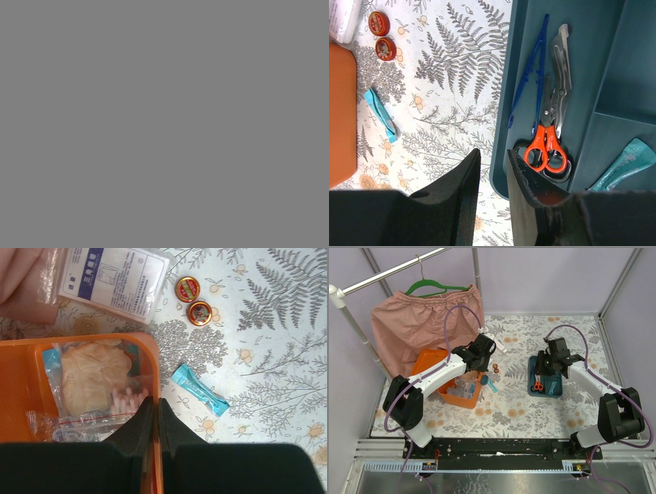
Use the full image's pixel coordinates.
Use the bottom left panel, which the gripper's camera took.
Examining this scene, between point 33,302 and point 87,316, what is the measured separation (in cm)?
5.6

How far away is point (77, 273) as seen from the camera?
20.9cm

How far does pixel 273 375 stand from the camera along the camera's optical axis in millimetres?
255

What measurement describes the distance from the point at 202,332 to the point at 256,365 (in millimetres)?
73

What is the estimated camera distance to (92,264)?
20.7cm

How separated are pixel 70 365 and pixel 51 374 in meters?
0.029

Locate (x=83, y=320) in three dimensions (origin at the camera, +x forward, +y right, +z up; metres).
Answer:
(0.243, -0.089, 0.056)

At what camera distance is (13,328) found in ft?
0.808

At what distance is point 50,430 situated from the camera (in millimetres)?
233

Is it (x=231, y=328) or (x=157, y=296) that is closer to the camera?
(x=157, y=296)

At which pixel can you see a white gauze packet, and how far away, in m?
[111, 278], 0.210 m

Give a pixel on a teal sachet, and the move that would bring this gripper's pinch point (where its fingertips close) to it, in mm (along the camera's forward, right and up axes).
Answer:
[200,390], offset (106, 47, -2)

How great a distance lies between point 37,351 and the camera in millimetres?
239

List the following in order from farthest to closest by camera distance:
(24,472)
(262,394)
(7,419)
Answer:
(262,394)
(7,419)
(24,472)

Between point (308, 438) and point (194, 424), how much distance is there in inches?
5.66

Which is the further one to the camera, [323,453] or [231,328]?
[323,453]

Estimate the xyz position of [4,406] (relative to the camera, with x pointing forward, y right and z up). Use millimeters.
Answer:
(198, -147, -33)

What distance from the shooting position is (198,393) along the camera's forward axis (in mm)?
255

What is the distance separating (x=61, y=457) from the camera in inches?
1.25
